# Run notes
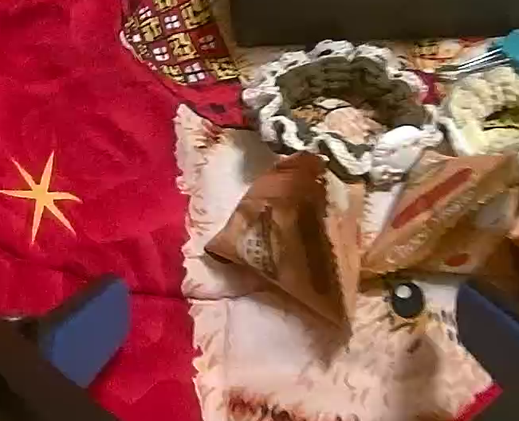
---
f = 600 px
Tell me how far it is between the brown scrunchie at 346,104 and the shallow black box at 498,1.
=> approximately 8.1 cm
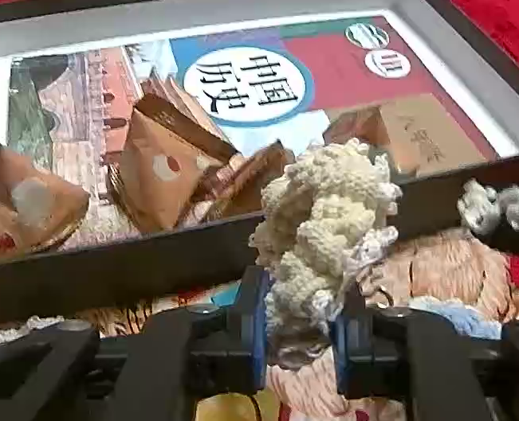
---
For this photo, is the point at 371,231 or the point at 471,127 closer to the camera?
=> the point at 371,231
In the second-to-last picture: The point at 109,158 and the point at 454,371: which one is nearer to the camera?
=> the point at 454,371
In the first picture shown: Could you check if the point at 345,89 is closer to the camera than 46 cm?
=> yes
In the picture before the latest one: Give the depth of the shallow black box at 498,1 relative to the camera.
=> approximately 22.6 cm
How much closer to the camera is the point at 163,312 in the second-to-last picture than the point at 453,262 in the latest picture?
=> 8.0 cm
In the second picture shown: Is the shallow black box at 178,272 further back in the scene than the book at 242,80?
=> no
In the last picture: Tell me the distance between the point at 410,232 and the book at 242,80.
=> approximately 14.5 cm
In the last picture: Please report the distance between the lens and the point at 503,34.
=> approximately 40.9 cm
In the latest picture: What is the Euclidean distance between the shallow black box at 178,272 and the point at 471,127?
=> approximately 19.4 cm
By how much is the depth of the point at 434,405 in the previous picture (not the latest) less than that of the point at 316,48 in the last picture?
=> 21.1 cm
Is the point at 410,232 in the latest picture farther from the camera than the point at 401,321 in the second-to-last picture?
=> yes
